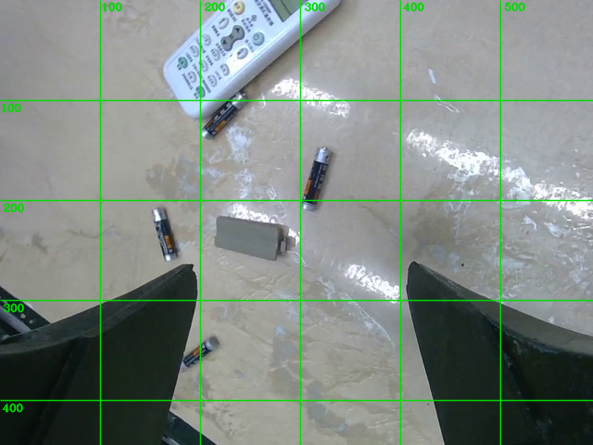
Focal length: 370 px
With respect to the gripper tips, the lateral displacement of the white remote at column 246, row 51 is 0.036 m left.
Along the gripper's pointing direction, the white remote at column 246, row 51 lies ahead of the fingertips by 0.155 m.
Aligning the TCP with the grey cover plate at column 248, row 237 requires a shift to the left.
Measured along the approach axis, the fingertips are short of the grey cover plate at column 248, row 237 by 0.085 m.
